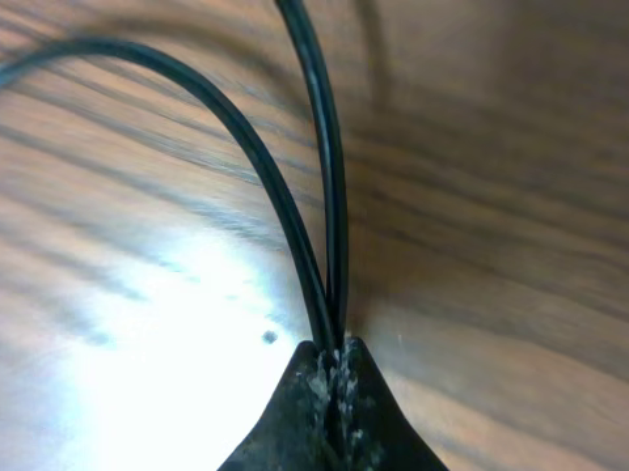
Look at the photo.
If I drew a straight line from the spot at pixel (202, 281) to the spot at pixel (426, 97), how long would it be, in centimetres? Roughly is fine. 7
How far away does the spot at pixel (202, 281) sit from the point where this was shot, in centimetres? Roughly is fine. 11
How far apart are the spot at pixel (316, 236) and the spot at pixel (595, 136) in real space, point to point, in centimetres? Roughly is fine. 7
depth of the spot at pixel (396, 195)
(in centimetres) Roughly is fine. 11
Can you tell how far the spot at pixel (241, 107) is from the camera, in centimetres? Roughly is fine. 11
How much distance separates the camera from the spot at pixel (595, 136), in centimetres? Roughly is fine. 10
